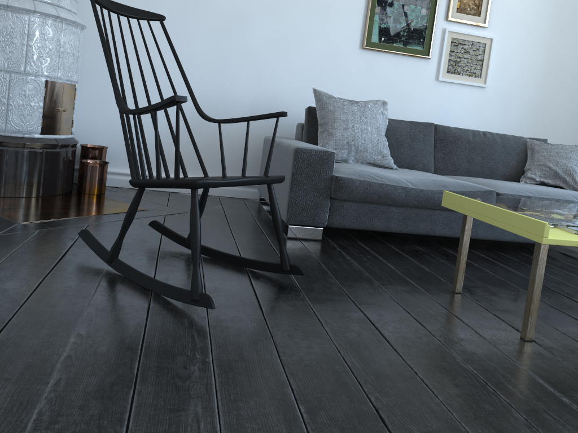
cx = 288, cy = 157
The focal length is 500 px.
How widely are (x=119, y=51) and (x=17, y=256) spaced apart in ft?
6.40

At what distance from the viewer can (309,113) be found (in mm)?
3339

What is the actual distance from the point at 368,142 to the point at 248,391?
2.14 meters

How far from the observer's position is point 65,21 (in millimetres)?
2840

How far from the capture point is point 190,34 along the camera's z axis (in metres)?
3.48

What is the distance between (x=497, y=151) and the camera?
3.58m

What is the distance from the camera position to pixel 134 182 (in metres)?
1.70

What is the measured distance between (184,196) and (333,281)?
175 centimetres

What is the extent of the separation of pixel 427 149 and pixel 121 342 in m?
2.69

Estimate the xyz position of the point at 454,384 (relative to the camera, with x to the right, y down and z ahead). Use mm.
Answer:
(417, 573, 1250)

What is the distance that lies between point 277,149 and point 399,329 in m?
1.57

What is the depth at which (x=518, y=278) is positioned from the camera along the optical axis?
2.37 metres

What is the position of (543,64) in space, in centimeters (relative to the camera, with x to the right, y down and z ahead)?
(209, -76, 408)

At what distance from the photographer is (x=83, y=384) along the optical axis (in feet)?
3.45

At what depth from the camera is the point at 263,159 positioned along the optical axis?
344 cm

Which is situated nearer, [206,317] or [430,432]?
[430,432]

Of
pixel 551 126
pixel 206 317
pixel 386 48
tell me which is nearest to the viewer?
pixel 206 317

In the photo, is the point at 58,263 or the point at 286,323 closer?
the point at 286,323

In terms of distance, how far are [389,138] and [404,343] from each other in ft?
6.87

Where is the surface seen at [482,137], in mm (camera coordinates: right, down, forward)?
(1404, -141, 3600)

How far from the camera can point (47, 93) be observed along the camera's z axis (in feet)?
9.21

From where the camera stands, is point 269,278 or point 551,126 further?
point 551,126

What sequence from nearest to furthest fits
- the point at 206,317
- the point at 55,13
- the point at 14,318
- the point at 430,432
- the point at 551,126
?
the point at 430,432 < the point at 14,318 < the point at 206,317 < the point at 55,13 < the point at 551,126
